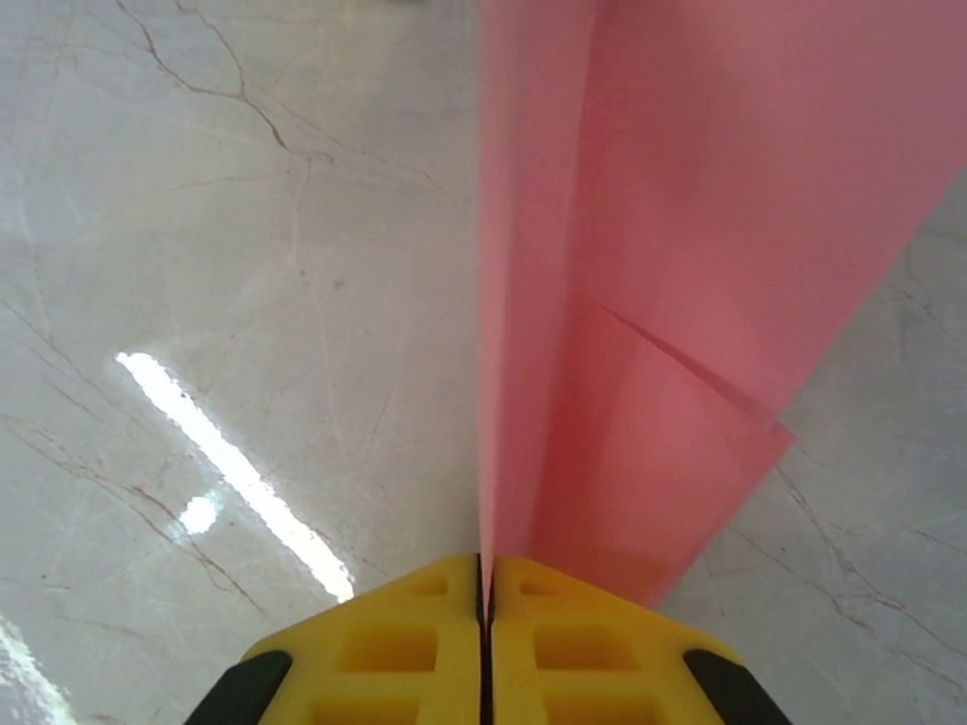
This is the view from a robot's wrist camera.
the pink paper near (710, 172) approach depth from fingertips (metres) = 0.03
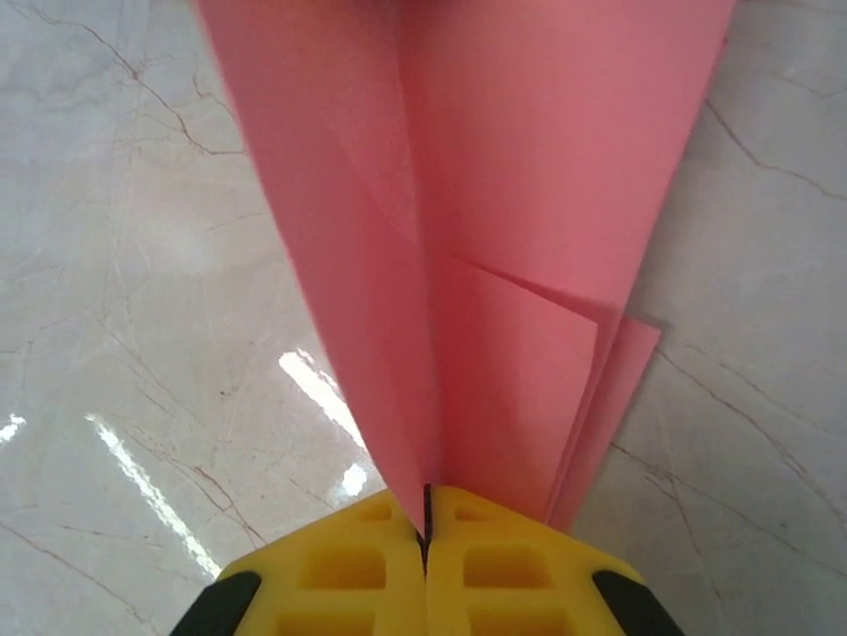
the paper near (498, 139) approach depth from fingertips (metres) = 0.03
